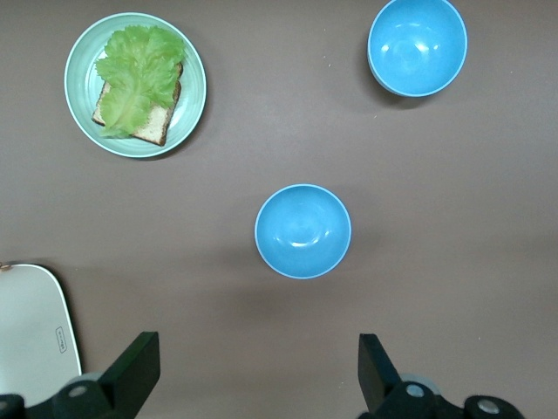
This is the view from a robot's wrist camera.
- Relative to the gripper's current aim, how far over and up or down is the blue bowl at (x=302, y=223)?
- right: 4.2 centimetres / up: 1.7 centimetres
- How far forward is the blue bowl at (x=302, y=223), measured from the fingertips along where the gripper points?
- 35.0 centimetres
